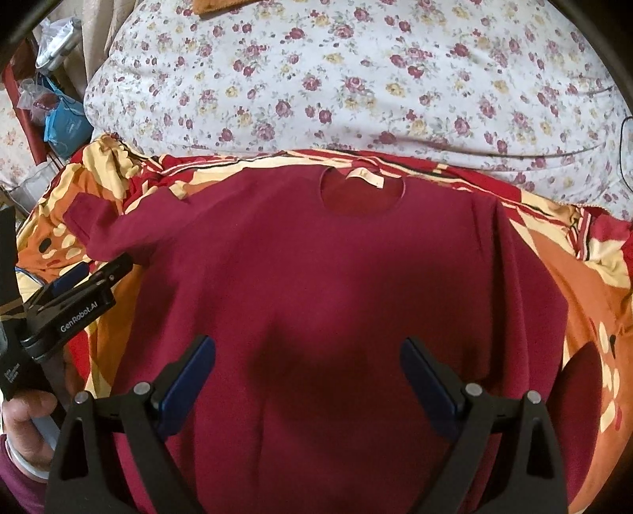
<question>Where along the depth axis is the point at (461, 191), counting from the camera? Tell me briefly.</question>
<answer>Around 22.8 cm.</answer>
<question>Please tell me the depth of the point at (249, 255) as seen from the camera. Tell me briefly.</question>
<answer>I'd estimate 20.6 cm.</answer>
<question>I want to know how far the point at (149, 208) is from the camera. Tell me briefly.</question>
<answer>About 26.6 cm.</answer>
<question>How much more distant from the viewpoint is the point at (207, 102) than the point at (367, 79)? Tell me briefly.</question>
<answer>I'd say 7.8 cm.</answer>
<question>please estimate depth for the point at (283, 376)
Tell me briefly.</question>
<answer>The depth is 14.8 cm.</answer>
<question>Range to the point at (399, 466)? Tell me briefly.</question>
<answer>Its depth is about 10.3 cm.</answer>
